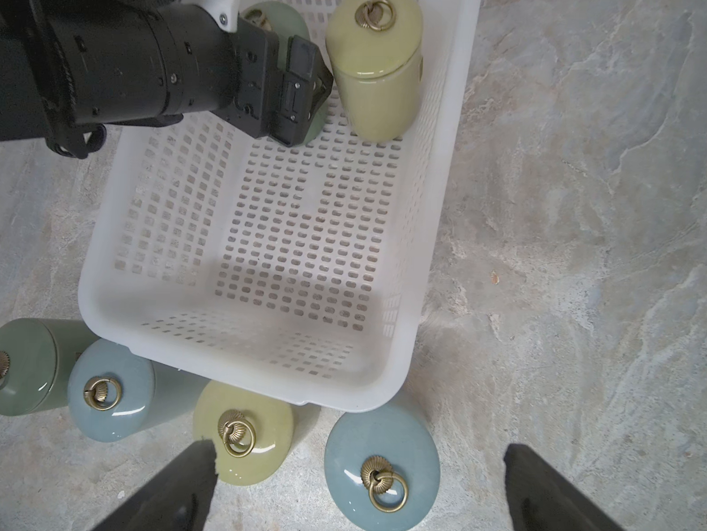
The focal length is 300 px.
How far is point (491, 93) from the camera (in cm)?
32.0
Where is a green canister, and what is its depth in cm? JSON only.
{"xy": [32, 350], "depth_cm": 26.3}
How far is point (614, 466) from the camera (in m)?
0.257
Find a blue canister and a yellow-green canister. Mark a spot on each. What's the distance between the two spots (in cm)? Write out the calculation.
Blue canister: pixel (381, 459), depth ≈ 19.9 cm
Yellow-green canister: pixel (372, 29), depth ≈ 23.5 cm
Difference in the image plane ≈ 29.3 cm
Depth difference = 23.5 − 19.9 = 3.6 cm
Total distance = √(difference in the image plane² + depth difference²) = √(29.3² + 3.6²) = 29.5 cm
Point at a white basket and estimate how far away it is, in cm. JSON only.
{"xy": [256, 268], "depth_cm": 33.4}
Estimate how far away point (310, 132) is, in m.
0.334
